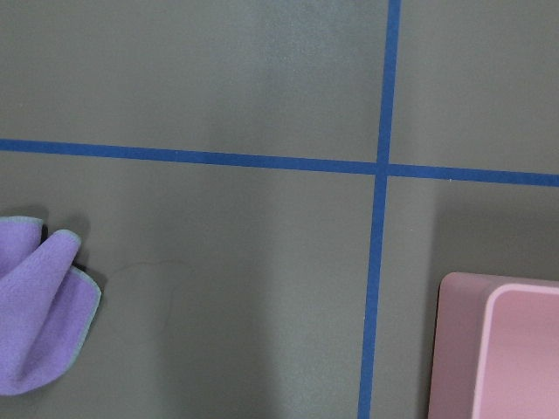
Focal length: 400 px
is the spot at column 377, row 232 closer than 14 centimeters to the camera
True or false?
False.

